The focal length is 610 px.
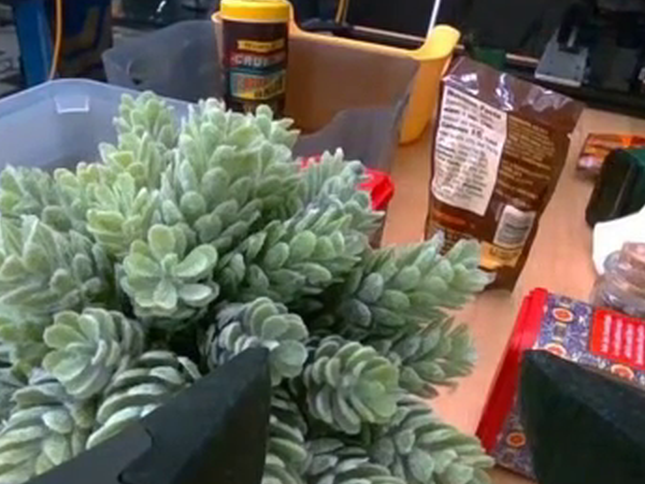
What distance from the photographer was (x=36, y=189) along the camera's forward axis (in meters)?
0.151

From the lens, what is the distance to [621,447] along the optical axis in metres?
0.072

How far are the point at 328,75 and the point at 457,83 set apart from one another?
191 mm

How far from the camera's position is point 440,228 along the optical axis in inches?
14.89

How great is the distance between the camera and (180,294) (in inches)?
4.94

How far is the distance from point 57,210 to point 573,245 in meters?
0.361

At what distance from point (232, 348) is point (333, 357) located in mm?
21

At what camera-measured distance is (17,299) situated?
123mm

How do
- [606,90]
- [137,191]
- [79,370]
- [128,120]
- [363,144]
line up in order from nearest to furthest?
[79,370], [137,191], [128,120], [363,144], [606,90]

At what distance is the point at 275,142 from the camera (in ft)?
0.516

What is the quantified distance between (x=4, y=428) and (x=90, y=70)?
9.935ft

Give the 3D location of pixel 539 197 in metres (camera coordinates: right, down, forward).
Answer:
(0.113, -0.023, 0.317)

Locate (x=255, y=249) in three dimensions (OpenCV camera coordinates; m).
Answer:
(-0.015, 0.002, 0.138)

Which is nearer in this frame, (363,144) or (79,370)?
(79,370)

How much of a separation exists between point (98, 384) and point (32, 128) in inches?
12.70

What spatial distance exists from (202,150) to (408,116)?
1.329 feet

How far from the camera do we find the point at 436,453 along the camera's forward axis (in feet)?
0.409

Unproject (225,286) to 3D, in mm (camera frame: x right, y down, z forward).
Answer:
(-22, 10, 137)

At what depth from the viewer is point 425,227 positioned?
391 mm

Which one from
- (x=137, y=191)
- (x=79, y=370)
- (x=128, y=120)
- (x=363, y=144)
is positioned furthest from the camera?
(x=363, y=144)

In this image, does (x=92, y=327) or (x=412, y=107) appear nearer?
(x=92, y=327)

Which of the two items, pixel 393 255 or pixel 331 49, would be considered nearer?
pixel 393 255

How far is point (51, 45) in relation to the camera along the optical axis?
8.593ft
